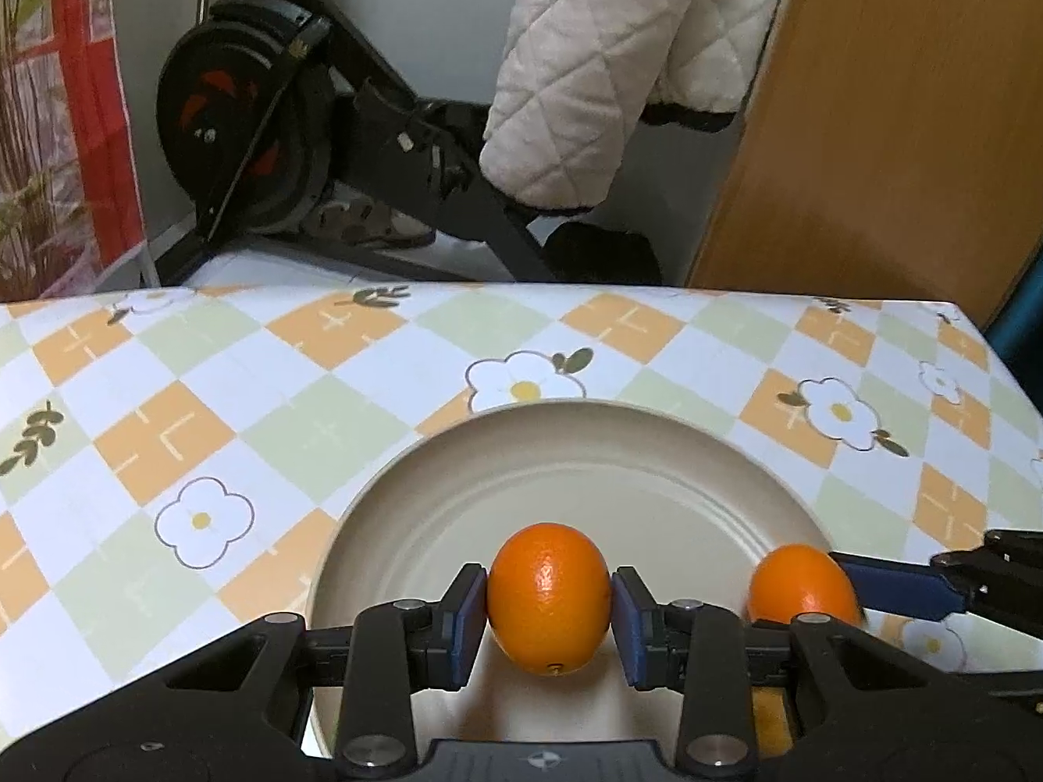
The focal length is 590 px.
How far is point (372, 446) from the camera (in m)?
0.241
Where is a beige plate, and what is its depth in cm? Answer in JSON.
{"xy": [668, 502], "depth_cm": 23.4}
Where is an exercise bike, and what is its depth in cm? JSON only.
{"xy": [278, 101], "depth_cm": 80.0}
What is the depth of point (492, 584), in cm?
14.7
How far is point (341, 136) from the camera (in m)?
0.892
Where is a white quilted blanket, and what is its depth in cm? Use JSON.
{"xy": [634, 9], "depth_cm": 45.9}
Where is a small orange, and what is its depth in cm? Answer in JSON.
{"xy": [547, 594], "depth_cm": 13.8}
